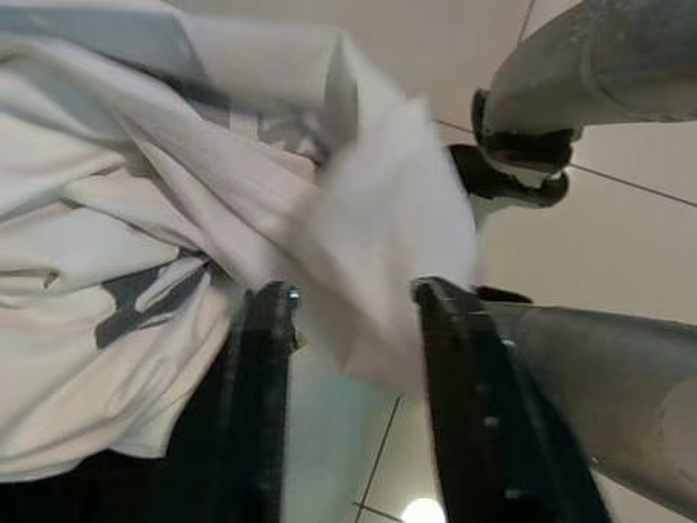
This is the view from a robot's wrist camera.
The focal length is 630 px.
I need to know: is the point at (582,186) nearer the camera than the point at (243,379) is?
no
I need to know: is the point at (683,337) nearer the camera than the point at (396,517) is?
yes
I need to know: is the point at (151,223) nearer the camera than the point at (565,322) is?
yes
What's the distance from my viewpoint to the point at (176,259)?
22.4 centimetres
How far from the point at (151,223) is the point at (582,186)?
79.1 centimetres
